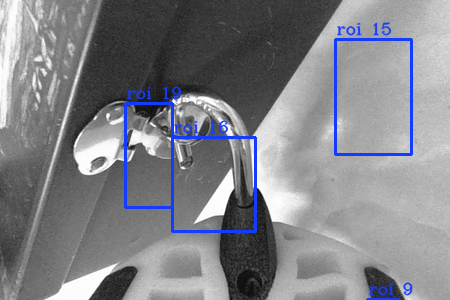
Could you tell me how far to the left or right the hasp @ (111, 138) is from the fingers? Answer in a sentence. Compared with the fingertips, the hasp @ (111, 138) sits off to the side by 3.4 cm left.
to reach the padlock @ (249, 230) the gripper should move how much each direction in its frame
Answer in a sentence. In gripper coordinates, the offset from the fingertips to the padlock @ (249, 230) is 0.3 cm right, 1.3 cm up and 1.1 cm back.
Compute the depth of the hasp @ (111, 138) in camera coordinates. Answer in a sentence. The scene depth at the hasp @ (111, 138) is 7.7 cm.
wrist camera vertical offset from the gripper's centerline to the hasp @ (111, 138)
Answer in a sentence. The gripper's vertical error to the hasp @ (111, 138), expressed in its own frame, is 3.6 cm up.
